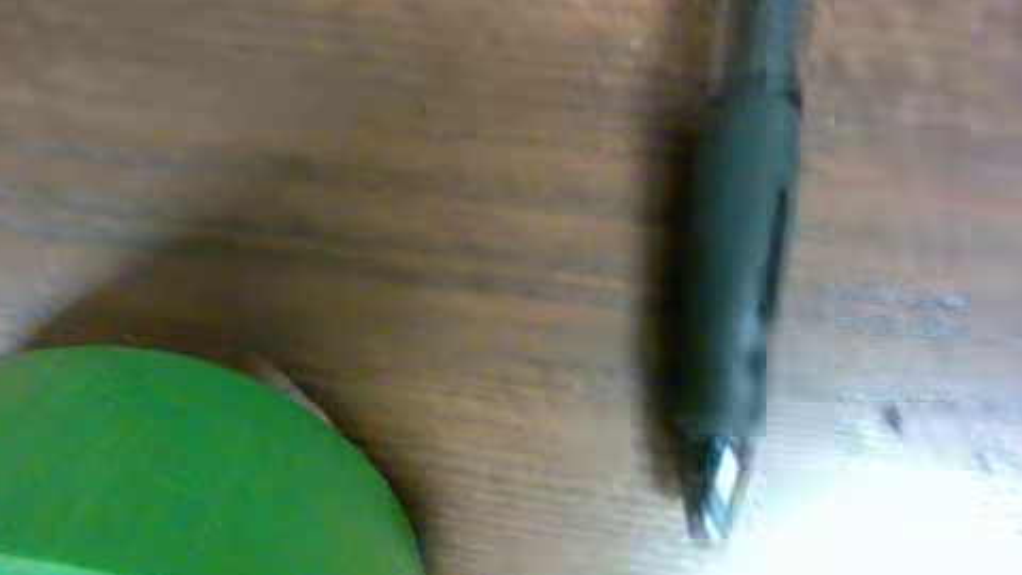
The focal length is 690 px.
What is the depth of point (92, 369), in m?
0.09
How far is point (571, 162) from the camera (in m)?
0.09
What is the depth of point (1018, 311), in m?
0.09
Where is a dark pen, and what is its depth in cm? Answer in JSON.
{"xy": [750, 150], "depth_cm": 8.6}
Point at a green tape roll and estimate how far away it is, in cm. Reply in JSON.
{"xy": [101, 503], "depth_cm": 6.4}
